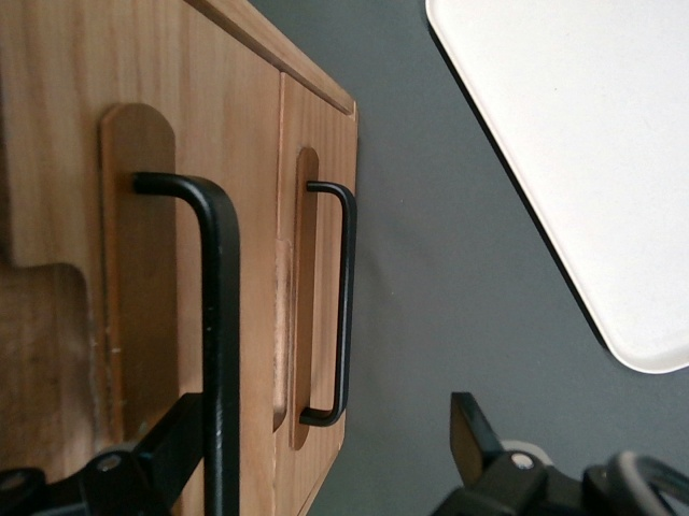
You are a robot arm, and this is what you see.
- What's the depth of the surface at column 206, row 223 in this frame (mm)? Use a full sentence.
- The camera is separated from the surface at column 206, row 223 by 126 mm.
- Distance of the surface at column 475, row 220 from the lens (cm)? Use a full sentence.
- The distance between the lens and the surface at column 475, row 220 is 37.2 cm.
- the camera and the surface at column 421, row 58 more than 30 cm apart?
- Yep
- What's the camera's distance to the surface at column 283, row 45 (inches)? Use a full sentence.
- Measured from the camera, the surface at column 283, row 45 is 9.1 in away.
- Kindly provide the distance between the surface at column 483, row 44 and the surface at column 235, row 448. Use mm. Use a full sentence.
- The vector from the surface at column 483, row 44 to the surface at column 235, row 448 has a length of 355 mm.
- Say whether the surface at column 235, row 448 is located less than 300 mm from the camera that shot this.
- Yep
